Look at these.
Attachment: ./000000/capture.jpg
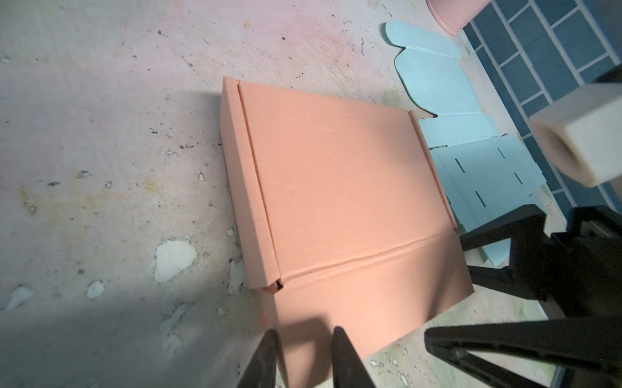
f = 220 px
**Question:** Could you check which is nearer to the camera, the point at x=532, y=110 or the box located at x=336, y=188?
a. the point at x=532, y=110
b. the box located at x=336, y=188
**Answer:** b.

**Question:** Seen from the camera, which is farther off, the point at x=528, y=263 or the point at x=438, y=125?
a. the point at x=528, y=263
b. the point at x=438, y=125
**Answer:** b.

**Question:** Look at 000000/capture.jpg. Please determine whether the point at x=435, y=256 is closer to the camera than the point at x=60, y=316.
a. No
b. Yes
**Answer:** a.

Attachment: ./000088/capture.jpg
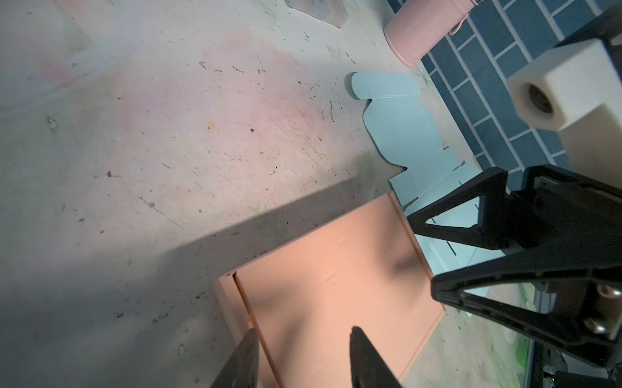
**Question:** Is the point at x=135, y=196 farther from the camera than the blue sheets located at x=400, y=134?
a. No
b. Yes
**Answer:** a.

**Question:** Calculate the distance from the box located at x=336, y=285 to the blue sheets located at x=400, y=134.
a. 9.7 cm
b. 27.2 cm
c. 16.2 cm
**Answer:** b.

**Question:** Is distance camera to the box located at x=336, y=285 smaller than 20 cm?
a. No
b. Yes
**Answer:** b.

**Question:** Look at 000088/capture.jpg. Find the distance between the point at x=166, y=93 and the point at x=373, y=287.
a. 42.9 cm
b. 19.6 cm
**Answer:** b.

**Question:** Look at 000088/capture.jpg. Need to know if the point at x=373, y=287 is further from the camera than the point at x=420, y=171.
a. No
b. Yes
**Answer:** a.

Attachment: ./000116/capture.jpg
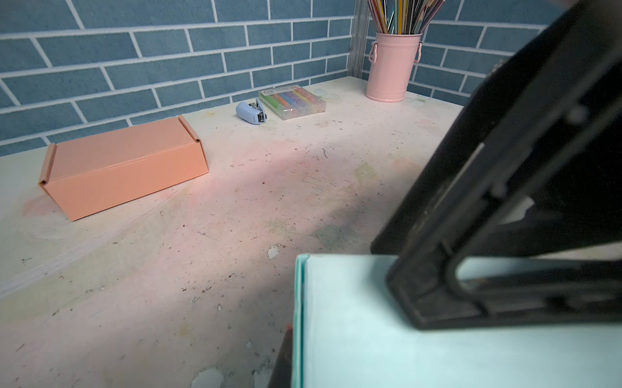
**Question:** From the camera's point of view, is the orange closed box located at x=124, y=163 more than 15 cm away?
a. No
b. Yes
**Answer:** b.

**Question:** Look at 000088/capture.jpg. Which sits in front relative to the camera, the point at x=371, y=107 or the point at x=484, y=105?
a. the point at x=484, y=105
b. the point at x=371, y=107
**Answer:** b.

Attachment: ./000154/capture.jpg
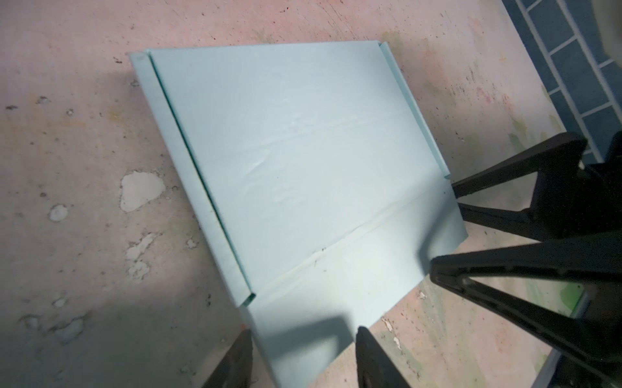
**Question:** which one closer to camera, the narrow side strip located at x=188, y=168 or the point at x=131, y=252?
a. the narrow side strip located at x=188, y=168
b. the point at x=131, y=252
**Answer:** a.

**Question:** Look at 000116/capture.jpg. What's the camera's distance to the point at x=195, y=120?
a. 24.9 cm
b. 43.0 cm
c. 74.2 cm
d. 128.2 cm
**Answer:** b.

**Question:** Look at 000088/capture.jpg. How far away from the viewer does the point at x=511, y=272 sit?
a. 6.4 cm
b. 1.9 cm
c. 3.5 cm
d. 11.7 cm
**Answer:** d.

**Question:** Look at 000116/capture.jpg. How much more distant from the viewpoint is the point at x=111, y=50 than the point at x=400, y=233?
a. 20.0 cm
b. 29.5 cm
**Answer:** b.

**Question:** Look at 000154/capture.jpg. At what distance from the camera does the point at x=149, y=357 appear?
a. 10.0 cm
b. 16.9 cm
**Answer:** a.

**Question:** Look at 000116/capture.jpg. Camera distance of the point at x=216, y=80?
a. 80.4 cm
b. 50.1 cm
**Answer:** b.

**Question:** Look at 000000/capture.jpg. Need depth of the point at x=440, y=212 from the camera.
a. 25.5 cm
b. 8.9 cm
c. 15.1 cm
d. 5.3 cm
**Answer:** c.

